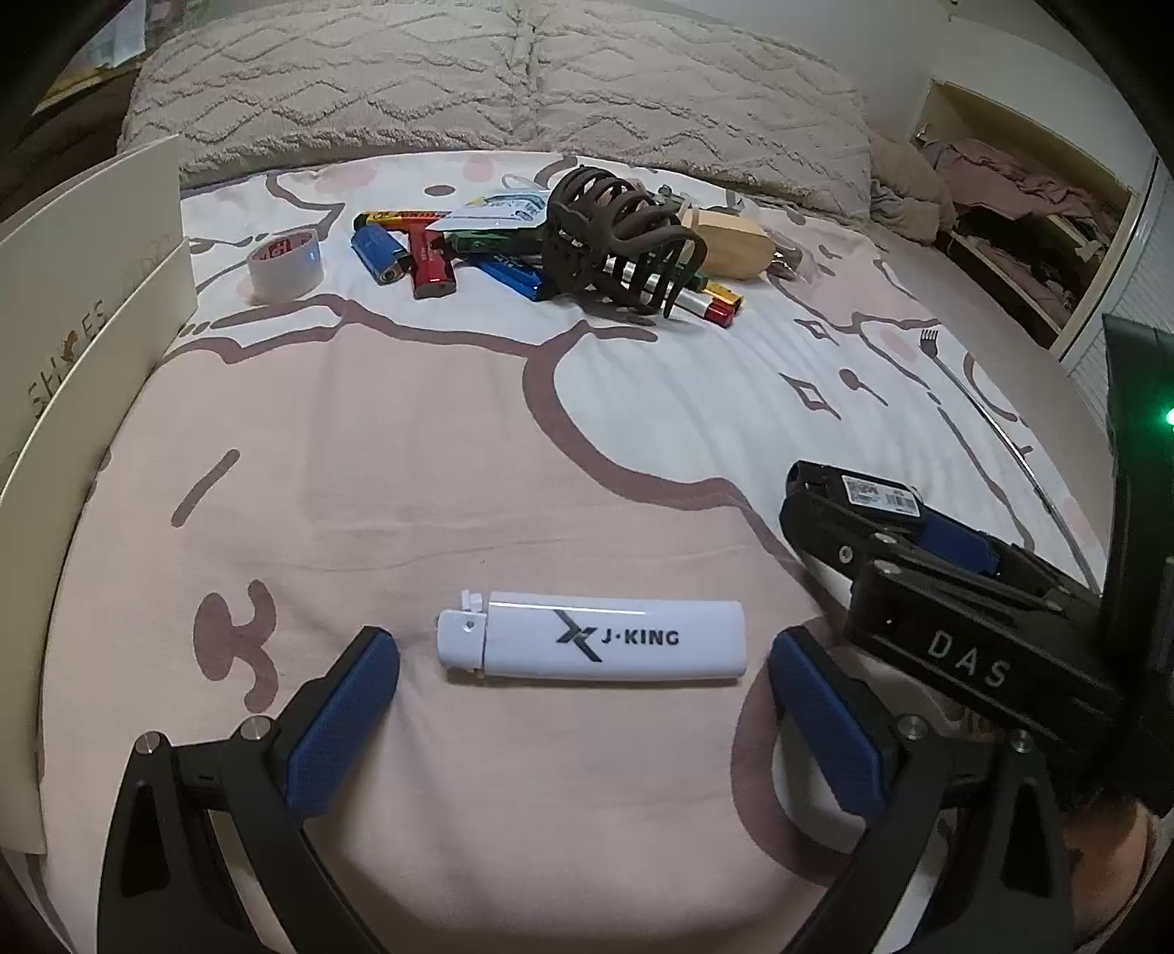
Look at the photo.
Question: Between the claim that the tape roll is further left than the white lighter and the claim that the white lighter is further left than the tape roll, which is mistaken, the first claim or the second claim?
(a) the first claim
(b) the second claim
Answer: (b)

Question: A rangefinder aimed at the white lighter accidentally measured the tape roll instead. Is the resulting reading for the white lighter too low or too high?
(a) too high
(b) too low
Answer: (a)

Question: Compared with the tape roll, which side edge of the frame is the white lighter farther from, left or right?
(a) left
(b) right
Answer: (a)

Question: Dragging both straight at the camera, does the tape roll reach it after the white lighter?
(a) no
(b) yes
Answer: (b)

